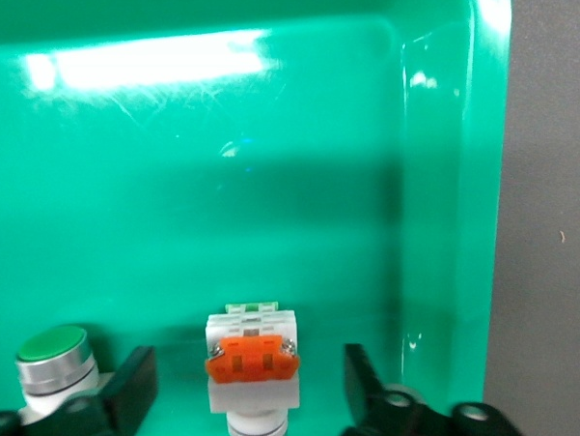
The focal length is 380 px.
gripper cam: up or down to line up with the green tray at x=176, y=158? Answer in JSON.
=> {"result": "up"}
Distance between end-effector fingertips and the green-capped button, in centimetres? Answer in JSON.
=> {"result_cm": 8.4}
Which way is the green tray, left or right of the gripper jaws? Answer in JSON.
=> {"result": "left"}
